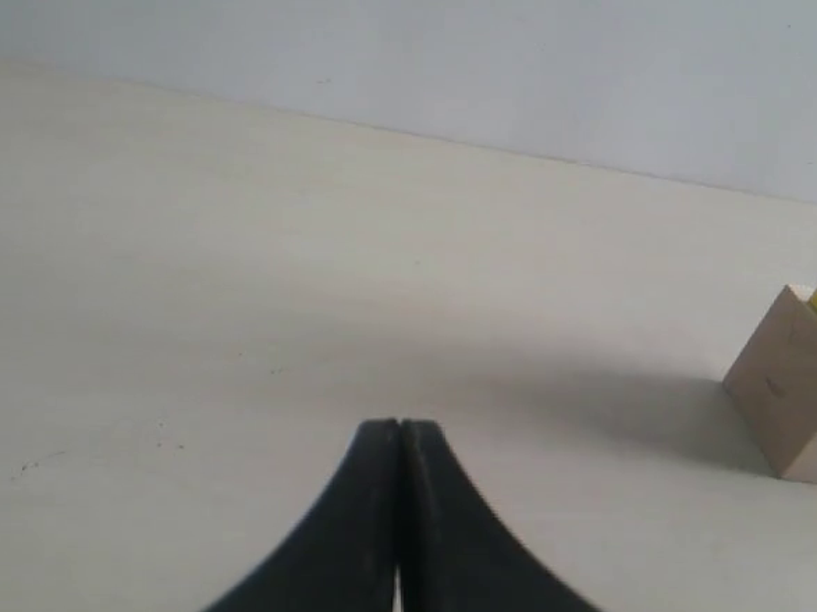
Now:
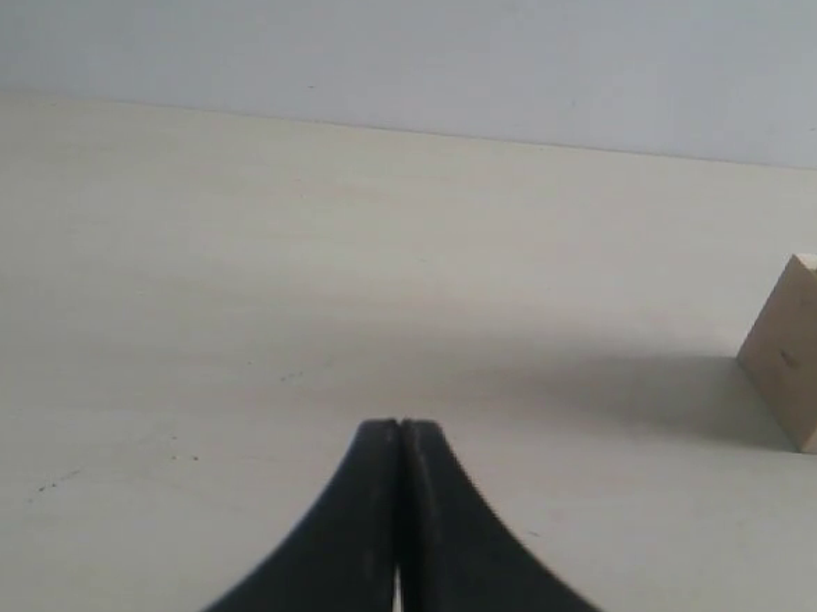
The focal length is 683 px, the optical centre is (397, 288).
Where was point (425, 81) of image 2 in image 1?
[431, 86]
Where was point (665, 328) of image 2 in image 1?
[655, 348]
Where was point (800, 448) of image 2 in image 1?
[780, 474]
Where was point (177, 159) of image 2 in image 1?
[178, 145]
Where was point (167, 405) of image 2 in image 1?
[156, 392]
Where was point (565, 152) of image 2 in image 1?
[565, 166]
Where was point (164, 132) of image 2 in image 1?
[167, 118]
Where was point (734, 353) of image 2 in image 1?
[720, 378]
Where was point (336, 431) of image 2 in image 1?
[324, 429]
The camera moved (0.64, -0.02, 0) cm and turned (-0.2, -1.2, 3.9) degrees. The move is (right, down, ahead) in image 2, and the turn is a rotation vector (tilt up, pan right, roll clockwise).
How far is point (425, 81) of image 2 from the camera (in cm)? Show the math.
In image 1: (431, 86)
Lens distortion: small
Without the rotation = (431, 86) rotated by (0.2, 1.2, -3.9) degrees = (431, 81)
Disparity in x = 431 - 425 = 6 px, too small to triangulate
Depth by eye ≈ 63.9 cm
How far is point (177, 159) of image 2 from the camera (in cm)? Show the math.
In image 1: (178, 145)
Lens distortion: small
Without the rotation = (178, 145) rotated by (0.2, 1.2, -3.9) degrees = (184, 158)
Disparity in x = 184 - 177 = 7 px, too small to triangulate
Depth by eye ≈ 56.5 cm
